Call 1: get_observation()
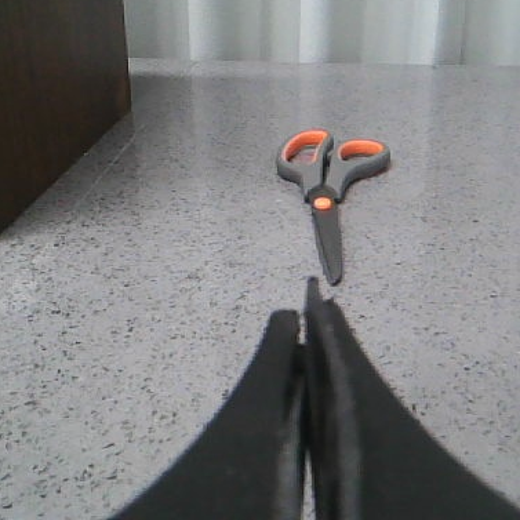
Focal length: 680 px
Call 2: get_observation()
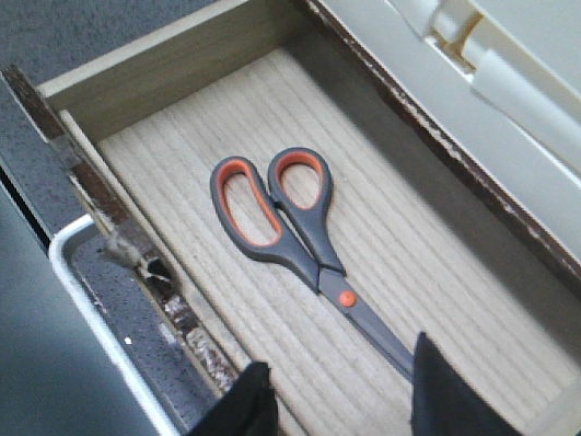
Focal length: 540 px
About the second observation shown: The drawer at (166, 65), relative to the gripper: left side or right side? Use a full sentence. To reach the drawer at (166, 65), the hand has to go left.
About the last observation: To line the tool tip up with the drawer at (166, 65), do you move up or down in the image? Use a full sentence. Pointing the TCP at the drawer at (166, 65) means moving it in the image up.
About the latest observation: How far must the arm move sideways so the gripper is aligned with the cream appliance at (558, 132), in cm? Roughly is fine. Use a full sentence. In the left-right direction, the cream appliance at (558, 132) is displaced from the claw by 9 centimetres right.
